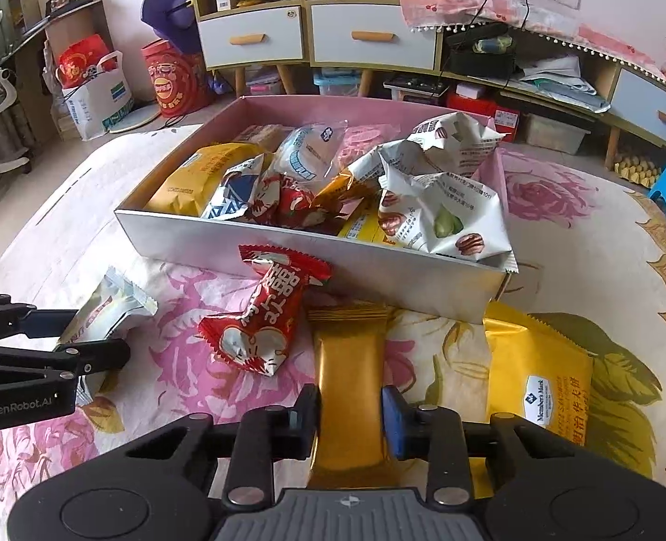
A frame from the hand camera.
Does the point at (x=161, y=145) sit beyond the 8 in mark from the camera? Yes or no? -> Yes
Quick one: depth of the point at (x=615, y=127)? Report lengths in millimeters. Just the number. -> 773
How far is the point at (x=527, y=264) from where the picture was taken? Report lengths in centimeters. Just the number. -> 21.5
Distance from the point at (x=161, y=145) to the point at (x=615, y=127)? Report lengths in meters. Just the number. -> 1.206
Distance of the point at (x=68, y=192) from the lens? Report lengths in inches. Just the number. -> 13.7
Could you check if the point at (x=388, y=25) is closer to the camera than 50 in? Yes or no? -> Yes
